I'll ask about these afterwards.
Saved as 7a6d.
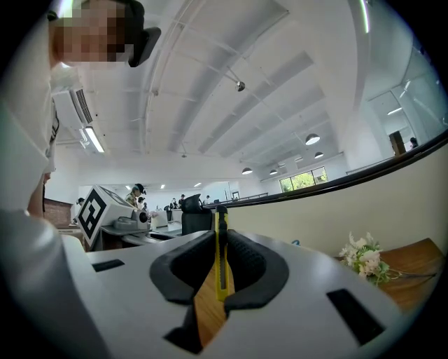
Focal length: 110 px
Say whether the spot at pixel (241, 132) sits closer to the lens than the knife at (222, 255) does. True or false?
false
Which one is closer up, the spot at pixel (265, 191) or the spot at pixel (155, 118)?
In the depth comparison of the spot at pixel (265, 191) and the spot at pixel (155, 118), the closer one is the spot at pixel (155, 118).
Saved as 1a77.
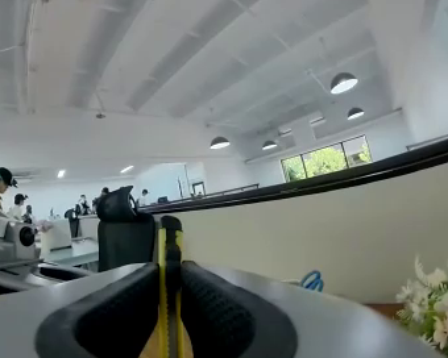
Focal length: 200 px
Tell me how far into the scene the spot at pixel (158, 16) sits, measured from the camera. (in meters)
The spot at pixel (158, 16) is at a depth of 2.30 m.
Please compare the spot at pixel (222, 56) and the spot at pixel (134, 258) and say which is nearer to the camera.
The spot at pixel (222, 56) and the spot at pixel (134, 258) differ in depth, and the closer of them is the spot at pixel (134, 258).
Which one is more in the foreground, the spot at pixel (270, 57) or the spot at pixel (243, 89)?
Comparing the spot at pixel (270, 57) and the spot at pixel (243, 89), the smaller distance from the camera belongs to the spot at pixel (270, 57).
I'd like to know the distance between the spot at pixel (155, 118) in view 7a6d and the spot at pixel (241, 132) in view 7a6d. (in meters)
Taking depth into account, the spot at pixel (155, 118) in view 7a6d and the spot at pixel (241, 132) in view 7a6d are 3.09 m apart.
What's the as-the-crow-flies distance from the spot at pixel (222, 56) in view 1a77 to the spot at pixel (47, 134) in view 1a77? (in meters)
Going straight from the spot at pixel (222, 56) in view 1a77 to the spot at pixel (47, 134) in view 1a77 covers 4.04 m.
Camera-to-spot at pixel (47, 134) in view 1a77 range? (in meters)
The z-distance from the camera to the spot at pixel (47, 134) in view 1a77 is 3.05 m.
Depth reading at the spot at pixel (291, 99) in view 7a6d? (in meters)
By my estimate, the spot at pixel (291, 99) in view 7a6d is 2.54 m from the camera.
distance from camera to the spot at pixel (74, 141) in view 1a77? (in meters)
By my estimate, the spot at pixel (74, 141) in view 1a77 is 3.49 m from the camera.
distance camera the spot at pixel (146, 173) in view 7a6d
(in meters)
The image puts the spot at pixel (146, 173) in view 7a6d at a depth of 3.71 m.
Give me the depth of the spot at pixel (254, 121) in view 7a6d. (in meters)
The range from the camera to the spot at pixel (254, 121) in view 7a6d is 3.50 m.
